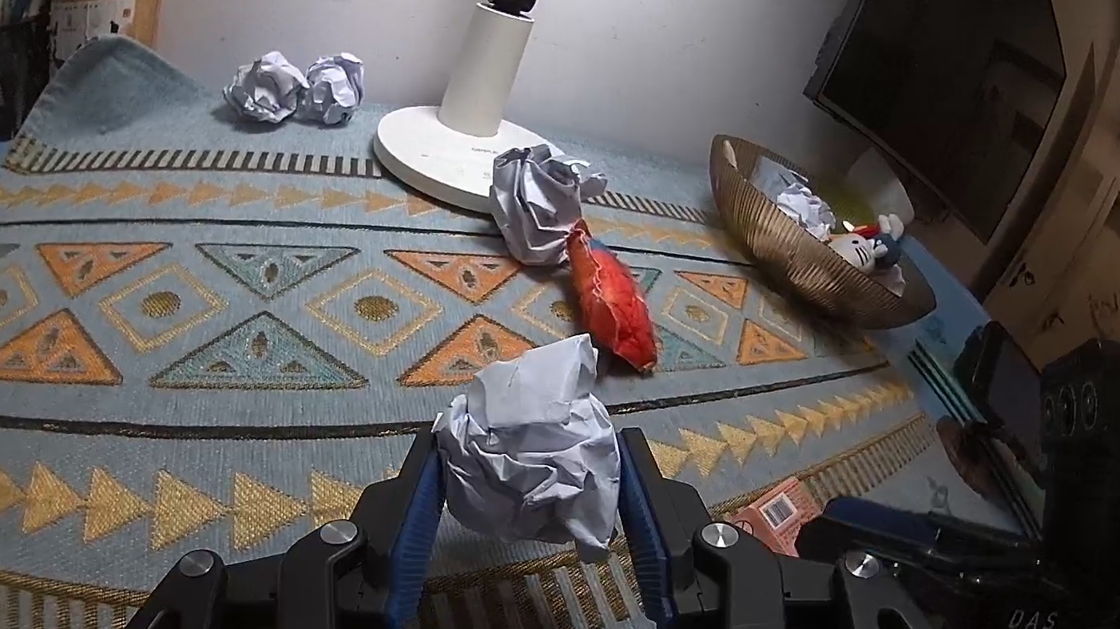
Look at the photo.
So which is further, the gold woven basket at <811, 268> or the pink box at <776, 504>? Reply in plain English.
When the gold woven basket at <811, 268> and the pink box at <776, 504> are compared by camera distance, the farther is the gold woven basket.
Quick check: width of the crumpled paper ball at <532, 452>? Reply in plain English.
A grasp on the crumpled paper ball at <532, 452> requires a jaw opening of about 39 millimeters.
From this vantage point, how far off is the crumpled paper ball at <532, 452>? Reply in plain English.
The crumpled paper ball at <532, 452> has a depth from the camera of 102 millimeters.
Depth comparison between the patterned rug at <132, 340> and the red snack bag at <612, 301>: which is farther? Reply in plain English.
Of the patterned rug at <132, 340> and the red snack bag at <612, 301>, the one with the larger depth is the red snack bag.
